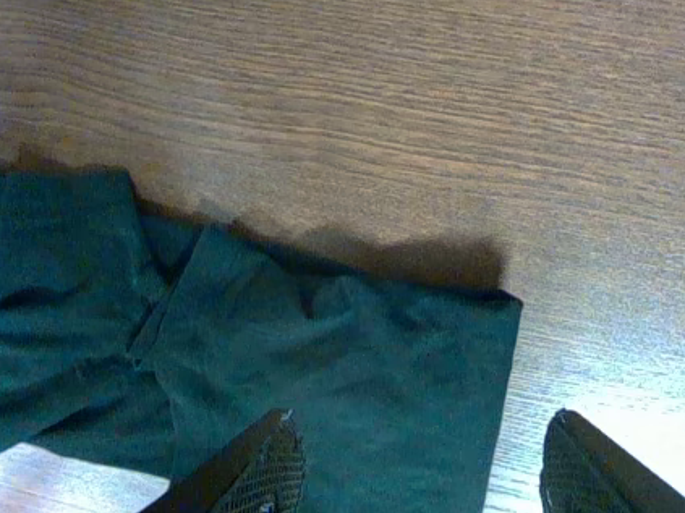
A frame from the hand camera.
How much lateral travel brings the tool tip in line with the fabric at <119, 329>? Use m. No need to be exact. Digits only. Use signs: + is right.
-0.16
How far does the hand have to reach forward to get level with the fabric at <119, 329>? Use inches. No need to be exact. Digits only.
6
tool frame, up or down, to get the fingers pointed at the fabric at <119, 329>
down
